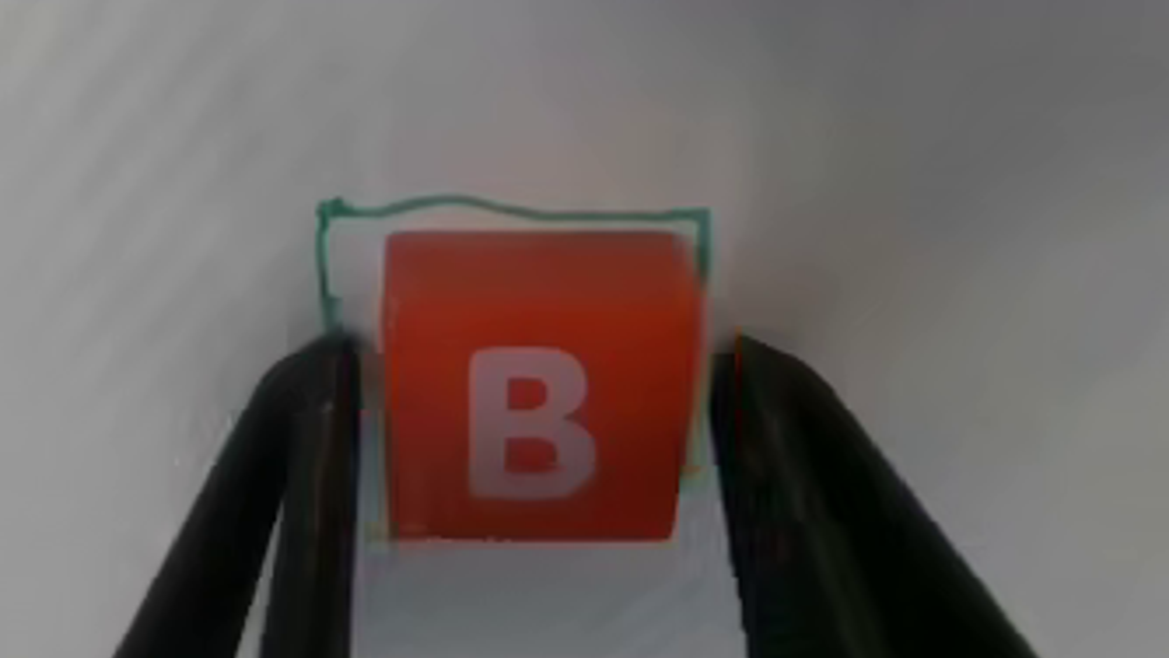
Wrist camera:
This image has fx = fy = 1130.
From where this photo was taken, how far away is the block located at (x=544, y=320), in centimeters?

11 centimeters.

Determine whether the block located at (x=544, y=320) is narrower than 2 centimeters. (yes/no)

No.

